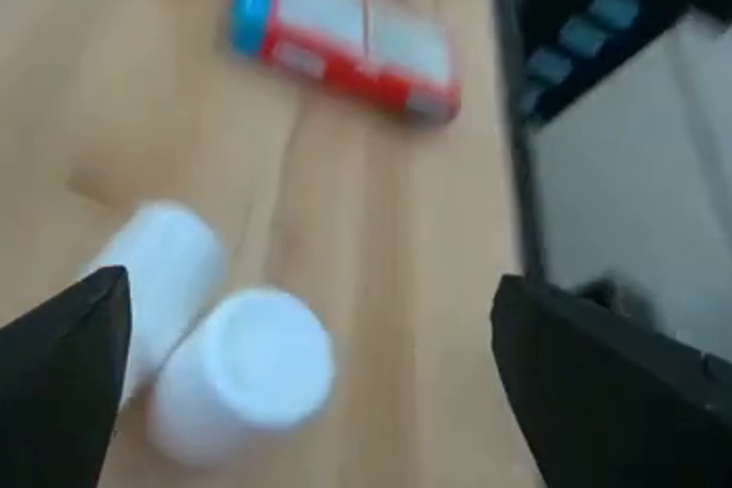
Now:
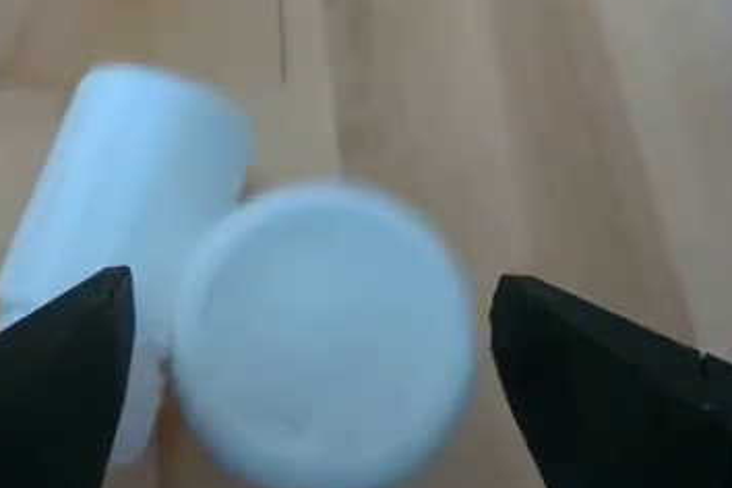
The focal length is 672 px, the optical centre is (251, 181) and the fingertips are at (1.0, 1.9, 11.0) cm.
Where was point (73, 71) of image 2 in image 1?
[125, 195]
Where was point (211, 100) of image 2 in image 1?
[221, 243]
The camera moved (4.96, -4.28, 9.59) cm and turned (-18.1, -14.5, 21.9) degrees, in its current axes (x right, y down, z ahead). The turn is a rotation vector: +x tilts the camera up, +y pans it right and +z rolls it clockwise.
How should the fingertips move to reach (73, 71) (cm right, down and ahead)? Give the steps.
Same point in image 1: (125, 195)
Lens distortion: small
Without the rotation = (125, 195) rotated by (18.1, 14.5, -21.9) degrees = (266, -2)
Disparity in x = 266 − 73 = 193 px
Pixels from centre = 266 − 251 = 15 px
Depth = (focal length × move right − pixels from centre × move ahead) / disparity = (672 × 4.96 − 15 × 9.59) / 193 = (3333.12 − 143.85) / 193 = 3189.27 / 193 = 16.5 cm
Right of the camera = (x − centre x) × depth / focal length = (73 − 251) × 16.5 / 672 = -4.4 cm
Down from the camera = (y − centre y) × depth / focal length = (71 − 181) × 16.5 / 672 = -2.7 cm
From the fingertips = (right, down, depth) − fingertips = (-4.4, -2.7, 16.5) − (1.0, 1.9, 11.0) = (-5.4, -4.6, 5.5) cm
Is that point where the fingertips would close? no
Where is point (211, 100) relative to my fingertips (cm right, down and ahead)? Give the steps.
Same point in image 1: (221, 243)
Lens distortion: small
Without the rotation = (221, 243) rotated by (18.1, 14.5, -21.9) degrees = (376, 5)
Disparity in x = 376 − 211 = 165 px
Pixels from centre = 376 − 251 = 125 px
Depth = (focal length × move right − pixels from centre × move ahead) / disparity = (672 × 4.96 − 125 × 9.59) / 165 = (3333.12 − 1198.75) / 165 = 2134.37 / 165 = 12.9 cm
Right of the camera = (x − centre x) × depth / focal length = (211 − 251) × 12.9 / 672 = -0.8 cm
Down from the camera = (y − centre y) × depth / focal length = (100 − 181) × 12.9 / 672 = -1.6 cm
From the fingertips = (right, down, depth) − fingertips = (-0.8, -1.6, 12.9) − (1.0, 1.9, 11.0) = (-1.8, -3.5, 1.9) cm
Is that point where the fingertips would close? no
